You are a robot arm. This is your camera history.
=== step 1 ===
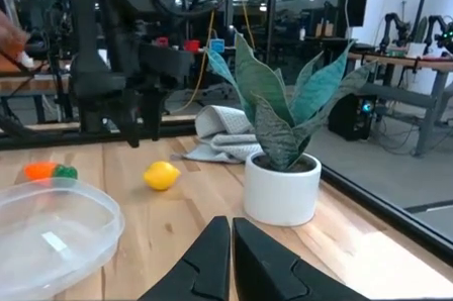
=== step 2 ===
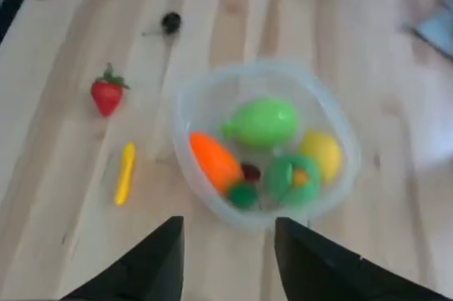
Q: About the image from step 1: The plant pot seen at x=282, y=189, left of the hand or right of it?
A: right
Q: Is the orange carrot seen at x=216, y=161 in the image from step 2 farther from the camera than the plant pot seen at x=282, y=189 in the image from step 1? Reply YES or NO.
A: NO
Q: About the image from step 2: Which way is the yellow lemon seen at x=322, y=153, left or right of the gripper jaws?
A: right
